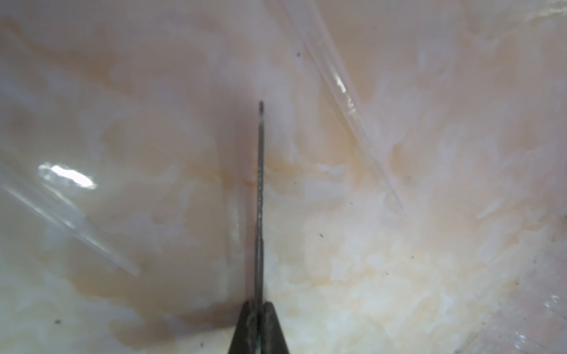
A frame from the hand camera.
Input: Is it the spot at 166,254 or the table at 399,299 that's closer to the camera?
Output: the spot at 166,254
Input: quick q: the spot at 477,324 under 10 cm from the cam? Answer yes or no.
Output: no
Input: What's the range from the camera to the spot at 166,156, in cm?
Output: 6.2 cm
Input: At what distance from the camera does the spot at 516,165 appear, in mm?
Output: 138 mm
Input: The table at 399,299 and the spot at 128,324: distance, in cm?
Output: 13.6 cm
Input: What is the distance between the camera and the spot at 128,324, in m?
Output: 0.074 m
